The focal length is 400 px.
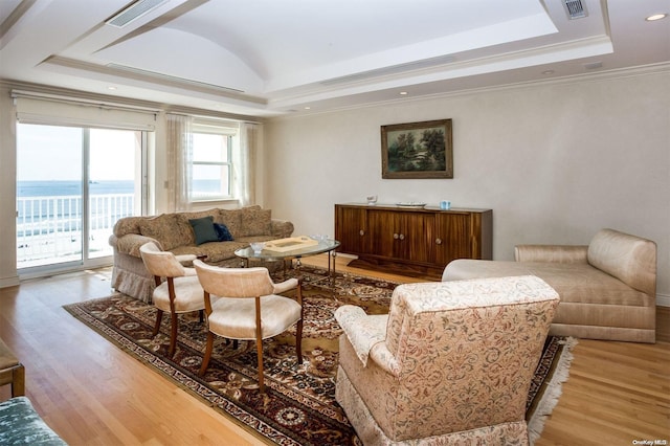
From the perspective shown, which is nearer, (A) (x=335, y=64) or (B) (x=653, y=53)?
(B) (x=653, y=53)

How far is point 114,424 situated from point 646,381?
10.9 feet

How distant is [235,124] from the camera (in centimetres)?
750

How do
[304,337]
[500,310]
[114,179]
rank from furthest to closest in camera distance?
[114,179] → [304,337] → [500,310]

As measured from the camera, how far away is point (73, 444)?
2.03 metres

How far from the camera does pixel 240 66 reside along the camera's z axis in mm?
5750

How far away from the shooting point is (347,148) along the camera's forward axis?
675 centimetres

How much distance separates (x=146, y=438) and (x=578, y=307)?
330cm

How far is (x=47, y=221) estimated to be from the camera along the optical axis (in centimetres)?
570

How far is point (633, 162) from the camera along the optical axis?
4.30 metres

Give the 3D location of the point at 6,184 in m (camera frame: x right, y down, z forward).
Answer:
(-4.07, -0.47, 4.95)

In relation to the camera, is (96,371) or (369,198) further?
(369,198)

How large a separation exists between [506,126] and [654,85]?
1.50 m

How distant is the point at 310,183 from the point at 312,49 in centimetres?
278

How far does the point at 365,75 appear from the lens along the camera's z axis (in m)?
5.10

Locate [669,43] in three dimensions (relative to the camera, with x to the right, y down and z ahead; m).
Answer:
(2.88, -1.55, 3.44)

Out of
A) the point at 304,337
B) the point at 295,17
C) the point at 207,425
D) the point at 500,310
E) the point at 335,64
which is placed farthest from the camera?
the point at 335,64

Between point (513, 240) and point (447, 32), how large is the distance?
8.73ft

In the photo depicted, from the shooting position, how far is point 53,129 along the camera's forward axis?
5.52 metres

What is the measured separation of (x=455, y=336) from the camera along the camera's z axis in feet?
5.24

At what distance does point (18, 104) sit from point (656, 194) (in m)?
7.45

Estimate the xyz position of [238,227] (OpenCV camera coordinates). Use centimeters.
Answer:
(-145, 7, 599)
